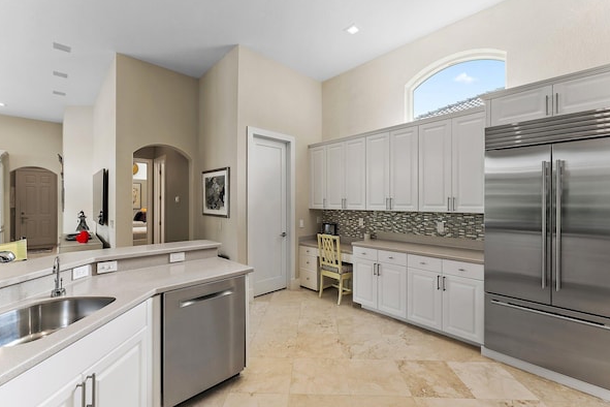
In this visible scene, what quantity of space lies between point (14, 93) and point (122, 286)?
21.4ft

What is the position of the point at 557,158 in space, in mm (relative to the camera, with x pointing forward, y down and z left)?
(2223, -356, -1995)

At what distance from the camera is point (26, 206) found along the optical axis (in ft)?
25.7

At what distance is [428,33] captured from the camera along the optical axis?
372cm

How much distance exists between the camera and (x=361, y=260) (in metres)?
3.71

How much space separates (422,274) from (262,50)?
12.0ft

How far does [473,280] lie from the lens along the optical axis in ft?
8.98

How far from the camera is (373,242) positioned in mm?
3913

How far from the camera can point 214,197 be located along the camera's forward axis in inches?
175

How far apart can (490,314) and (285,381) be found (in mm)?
1914

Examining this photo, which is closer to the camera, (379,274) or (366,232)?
(379,274)

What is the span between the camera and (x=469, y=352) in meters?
2.72

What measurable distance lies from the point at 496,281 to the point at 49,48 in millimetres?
6170

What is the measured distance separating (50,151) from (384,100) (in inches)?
340

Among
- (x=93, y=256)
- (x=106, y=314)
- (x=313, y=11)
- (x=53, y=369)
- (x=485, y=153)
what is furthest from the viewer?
(x=313, y=11)

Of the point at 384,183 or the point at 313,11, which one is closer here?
the point at 313,11

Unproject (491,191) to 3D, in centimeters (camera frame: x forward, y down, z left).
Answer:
(259, -11, -171)

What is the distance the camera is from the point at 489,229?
102 inches

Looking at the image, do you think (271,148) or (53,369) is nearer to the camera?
(53,369)

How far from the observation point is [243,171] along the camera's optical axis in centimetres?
404

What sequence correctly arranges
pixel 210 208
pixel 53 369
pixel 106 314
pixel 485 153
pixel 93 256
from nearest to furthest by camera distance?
pixel 53 369, pixel 106 314, pixel 93 256, pixel 485 153, pixel 210 208

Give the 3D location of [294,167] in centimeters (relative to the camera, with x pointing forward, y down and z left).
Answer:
(468, -59, 17)

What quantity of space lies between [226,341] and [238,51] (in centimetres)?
365
